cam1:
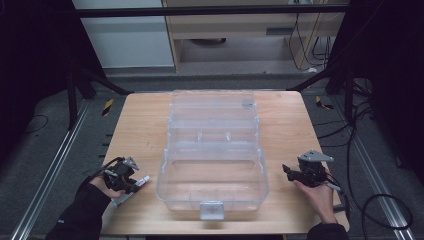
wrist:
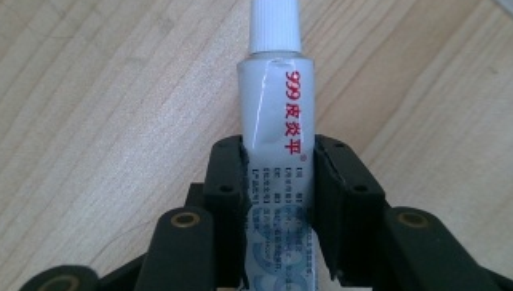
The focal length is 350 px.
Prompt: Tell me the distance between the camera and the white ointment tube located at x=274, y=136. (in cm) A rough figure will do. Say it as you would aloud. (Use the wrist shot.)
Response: Nine centimetres

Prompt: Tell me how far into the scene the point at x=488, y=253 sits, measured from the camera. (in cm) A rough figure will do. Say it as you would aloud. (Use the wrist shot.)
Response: Thirteen centimetres

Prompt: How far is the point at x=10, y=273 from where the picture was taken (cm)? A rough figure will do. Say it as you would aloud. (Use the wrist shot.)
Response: Twelve centimetres

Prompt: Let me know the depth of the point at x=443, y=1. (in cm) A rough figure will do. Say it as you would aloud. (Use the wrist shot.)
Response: Twelve centimetres

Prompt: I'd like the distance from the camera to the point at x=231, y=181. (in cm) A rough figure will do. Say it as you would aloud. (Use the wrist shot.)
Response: Eight centimetres

